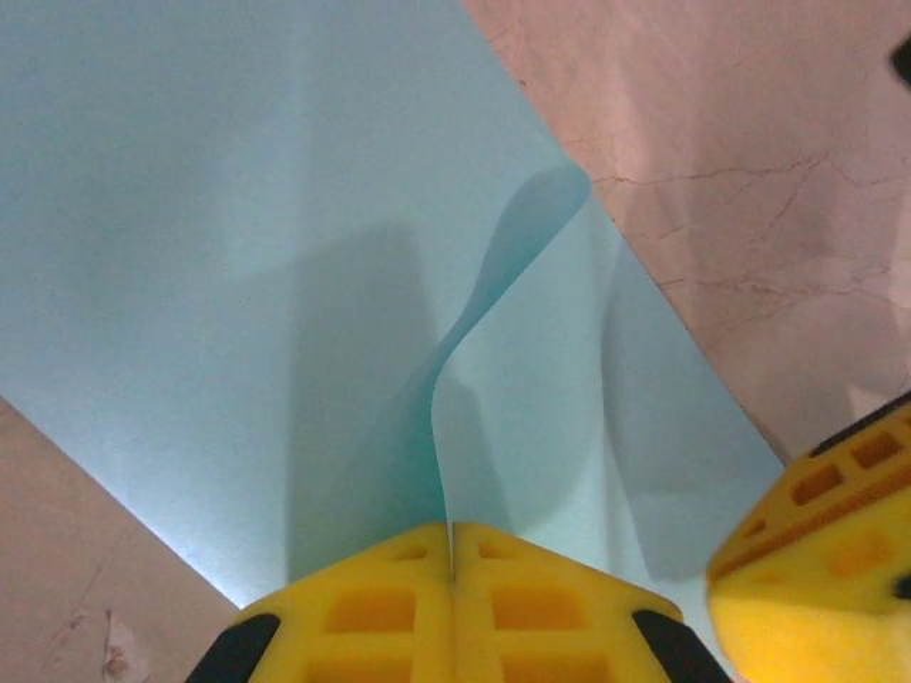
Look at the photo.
the paper seen at column 214, row 214 less than 4 cm from the end effector fingertips
Return a boolean. False
